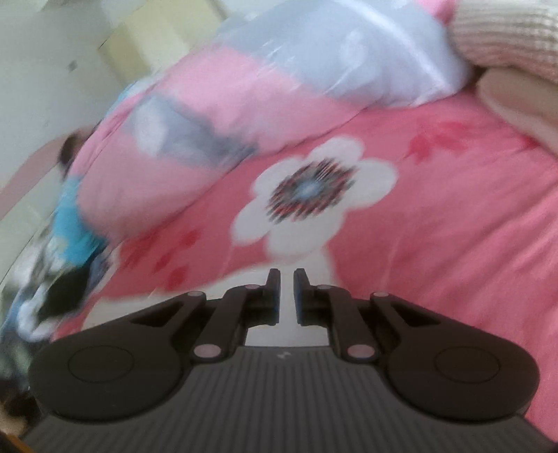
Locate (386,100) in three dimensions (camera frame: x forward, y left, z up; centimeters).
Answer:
(37.8, -16.9, 19.0)

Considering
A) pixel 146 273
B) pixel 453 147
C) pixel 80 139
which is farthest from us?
pixel 80 139

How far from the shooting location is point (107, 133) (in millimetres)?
535

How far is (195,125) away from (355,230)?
0.366 metres

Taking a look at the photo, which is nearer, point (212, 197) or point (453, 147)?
point (453, 147)

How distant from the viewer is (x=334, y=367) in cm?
5.0

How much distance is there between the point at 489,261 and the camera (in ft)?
0.494

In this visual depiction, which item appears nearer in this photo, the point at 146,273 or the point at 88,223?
the point at 146,273

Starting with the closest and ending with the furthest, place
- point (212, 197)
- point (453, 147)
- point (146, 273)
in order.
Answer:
1. point (453, 147)
2. point (146, 273)
3. point (212, 197)

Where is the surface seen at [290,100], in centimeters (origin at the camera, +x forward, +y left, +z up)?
(37.5, -1.0, 17.7)

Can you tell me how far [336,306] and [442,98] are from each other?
42.5 centimetres

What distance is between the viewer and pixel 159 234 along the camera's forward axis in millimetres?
519

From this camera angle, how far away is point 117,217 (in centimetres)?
51.1

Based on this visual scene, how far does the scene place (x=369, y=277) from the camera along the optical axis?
206mm

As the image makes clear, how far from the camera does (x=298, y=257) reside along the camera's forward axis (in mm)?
272

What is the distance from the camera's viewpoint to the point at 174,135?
1.508ft

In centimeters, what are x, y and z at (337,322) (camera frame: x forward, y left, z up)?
(6.8, -1.5, -3.0)

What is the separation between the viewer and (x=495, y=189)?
7.56 inches

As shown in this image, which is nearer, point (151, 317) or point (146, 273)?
point (151, 317)

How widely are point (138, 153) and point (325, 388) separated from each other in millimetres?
551

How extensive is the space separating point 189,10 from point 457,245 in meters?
2.218

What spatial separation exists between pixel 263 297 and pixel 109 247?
0.724 m

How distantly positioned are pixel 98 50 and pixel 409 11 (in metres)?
2.560
